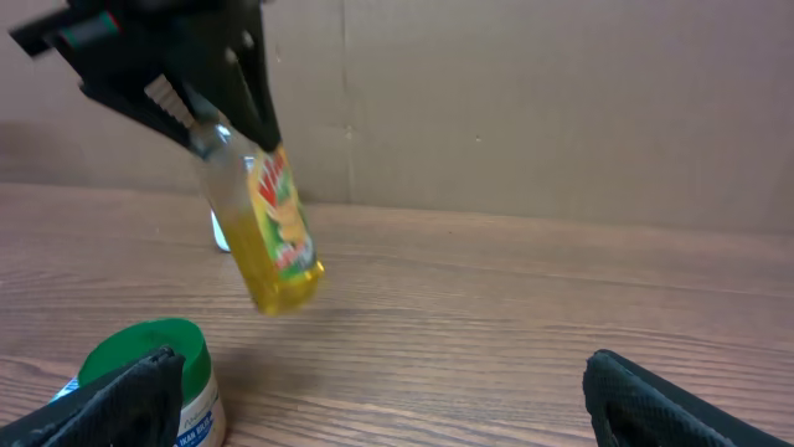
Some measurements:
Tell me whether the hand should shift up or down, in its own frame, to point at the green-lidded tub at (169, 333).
down
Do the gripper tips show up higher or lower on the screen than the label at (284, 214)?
Lower
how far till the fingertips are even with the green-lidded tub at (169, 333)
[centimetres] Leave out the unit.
13.0
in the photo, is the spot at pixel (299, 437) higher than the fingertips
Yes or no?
No
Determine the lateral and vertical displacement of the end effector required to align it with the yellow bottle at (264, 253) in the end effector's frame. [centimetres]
left: 8.1, down: 5.1
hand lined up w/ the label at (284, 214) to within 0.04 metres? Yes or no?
No
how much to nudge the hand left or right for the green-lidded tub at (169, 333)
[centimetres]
left: 14.4
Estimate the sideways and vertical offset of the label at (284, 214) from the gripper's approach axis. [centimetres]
left: 6.9, down: 2.9
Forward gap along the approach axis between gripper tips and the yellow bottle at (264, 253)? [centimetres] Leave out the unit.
14.7
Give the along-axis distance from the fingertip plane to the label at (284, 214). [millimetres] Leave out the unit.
159
